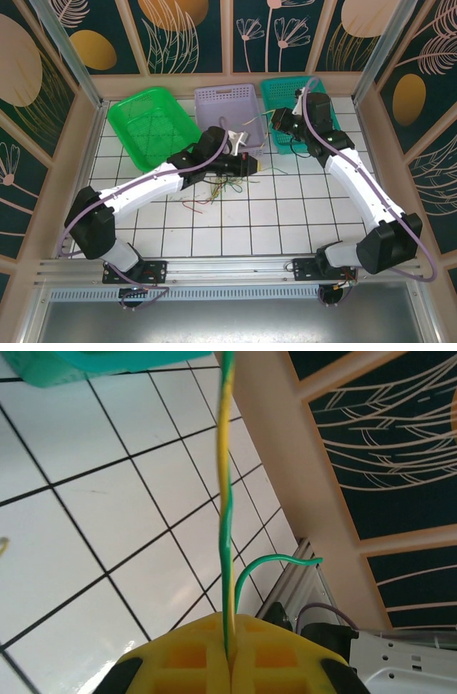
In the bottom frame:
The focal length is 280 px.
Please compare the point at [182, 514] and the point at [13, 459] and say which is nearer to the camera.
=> The point at [13, 459].
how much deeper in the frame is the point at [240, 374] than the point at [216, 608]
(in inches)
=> 7 in.
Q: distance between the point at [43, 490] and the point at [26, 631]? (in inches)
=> 5 in.
